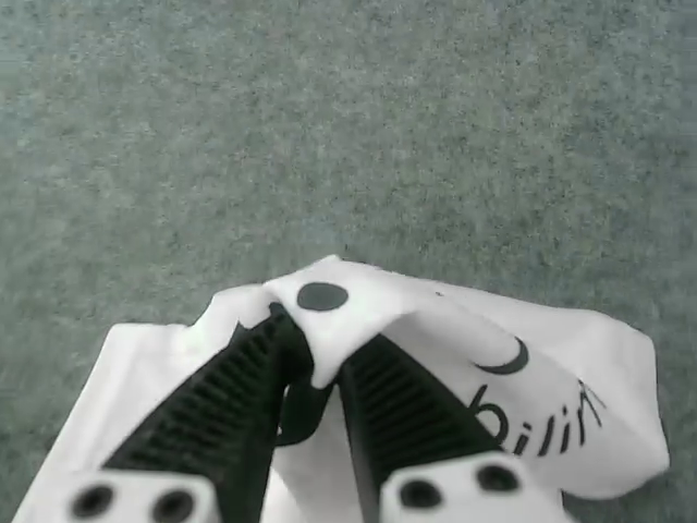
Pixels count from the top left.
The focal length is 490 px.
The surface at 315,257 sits 22 centimetres from the camera.
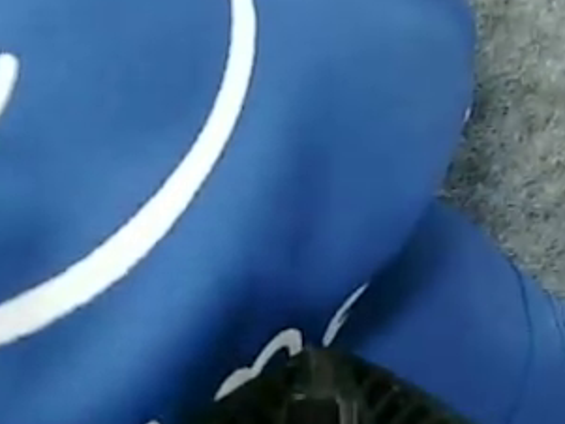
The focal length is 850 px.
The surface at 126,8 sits 11 centimetres from the camera.
